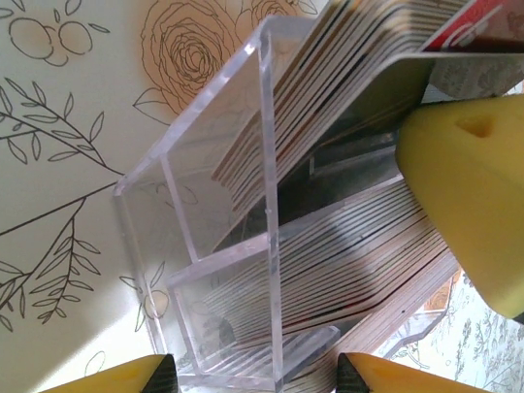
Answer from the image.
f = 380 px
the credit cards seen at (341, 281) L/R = Right
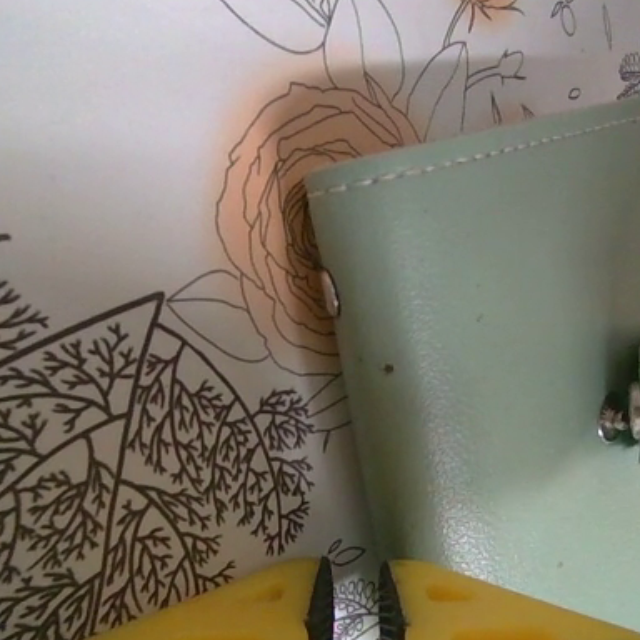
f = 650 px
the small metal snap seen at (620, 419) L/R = Right
